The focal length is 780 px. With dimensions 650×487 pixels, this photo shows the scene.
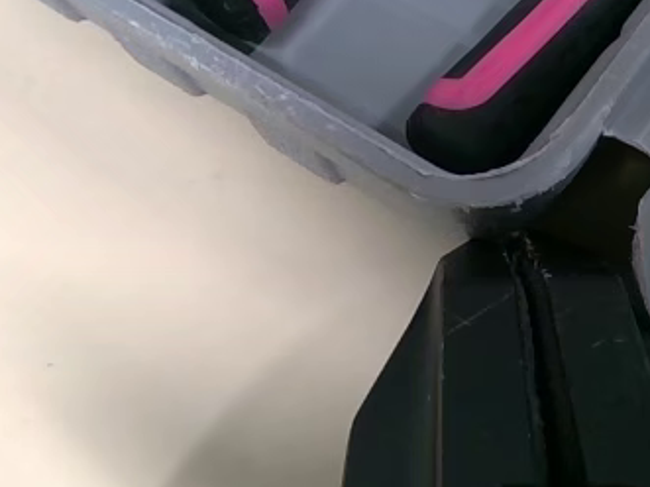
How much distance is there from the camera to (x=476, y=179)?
3.14 inches

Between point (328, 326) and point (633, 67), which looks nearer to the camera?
point (633, 67)

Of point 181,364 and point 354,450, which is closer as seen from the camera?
point 354,450

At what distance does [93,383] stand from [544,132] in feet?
0.215

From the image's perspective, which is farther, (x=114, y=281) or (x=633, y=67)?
(x=114, y=281)

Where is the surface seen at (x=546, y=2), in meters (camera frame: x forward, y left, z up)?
(0.090, -0.027, 0.029)

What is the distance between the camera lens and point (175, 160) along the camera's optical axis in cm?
11.3

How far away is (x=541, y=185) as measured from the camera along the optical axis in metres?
0.077

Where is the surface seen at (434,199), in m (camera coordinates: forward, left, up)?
(0.081, -0.012, 0.005)

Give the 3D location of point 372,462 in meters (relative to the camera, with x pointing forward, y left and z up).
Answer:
(0.062, -0.004, -0.017)

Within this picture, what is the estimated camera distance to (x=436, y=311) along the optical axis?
76mm

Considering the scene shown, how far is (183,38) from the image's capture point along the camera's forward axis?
9.7 centimetres

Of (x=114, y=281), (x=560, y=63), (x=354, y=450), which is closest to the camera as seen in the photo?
(x=354, y=450)

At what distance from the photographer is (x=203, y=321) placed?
10.5 centimetres

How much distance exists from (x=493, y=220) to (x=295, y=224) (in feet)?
0.105

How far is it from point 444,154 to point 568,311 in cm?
2.6

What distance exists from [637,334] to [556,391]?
1.1cm

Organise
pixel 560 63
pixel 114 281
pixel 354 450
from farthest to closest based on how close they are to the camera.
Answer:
1. pixel 114 281
2. pixel 560 63
3. pixel 354 450

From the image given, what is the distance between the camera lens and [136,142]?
11.5 cm

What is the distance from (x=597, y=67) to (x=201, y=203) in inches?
2.22

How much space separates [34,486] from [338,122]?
6.0 cm

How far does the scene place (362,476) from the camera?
0.062 meters

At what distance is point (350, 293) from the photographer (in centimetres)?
10.0
